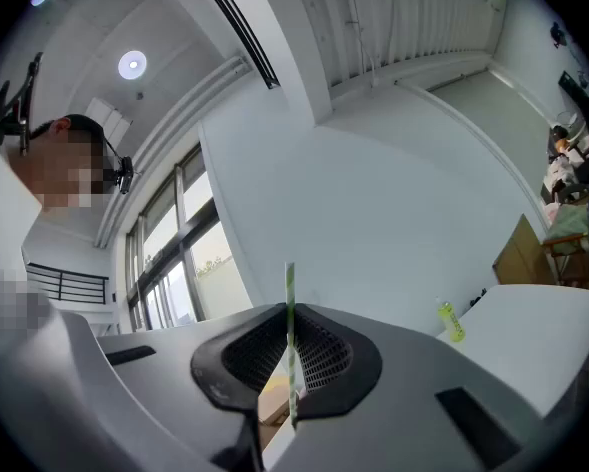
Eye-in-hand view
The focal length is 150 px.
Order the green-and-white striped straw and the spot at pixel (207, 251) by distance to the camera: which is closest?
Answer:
Looks like the green-and-white striped straw.
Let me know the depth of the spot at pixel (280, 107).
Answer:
I'd estimate 1.43 meters.
